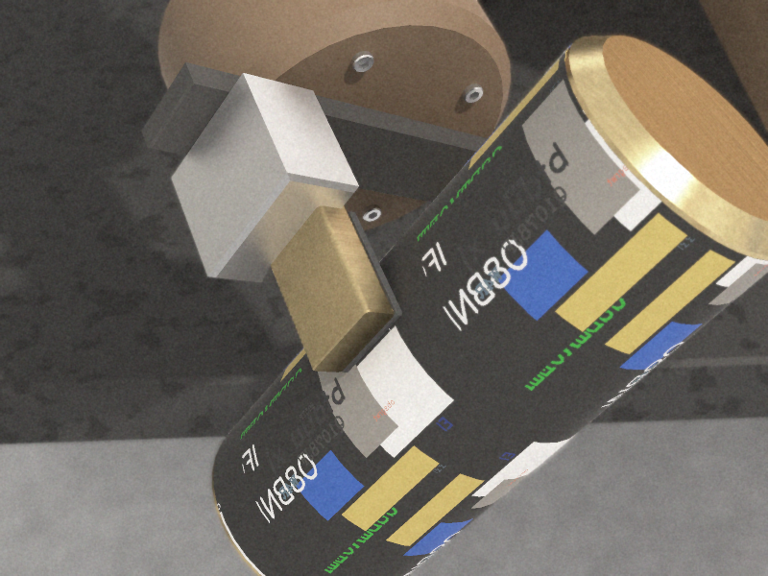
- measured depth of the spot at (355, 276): 21.6 centimeters
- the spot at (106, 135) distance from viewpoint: 54.2 centimeters
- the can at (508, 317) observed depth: 20.3 centimeters
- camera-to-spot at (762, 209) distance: 19.4 centimeters
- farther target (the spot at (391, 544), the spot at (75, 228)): the spot at (75, 228)
